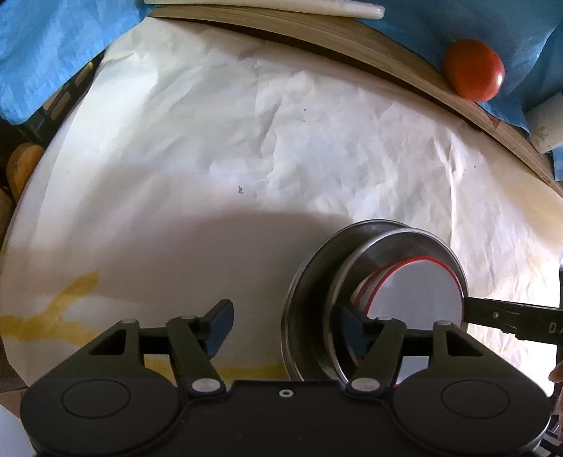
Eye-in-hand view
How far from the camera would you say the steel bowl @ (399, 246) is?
17.0 cm
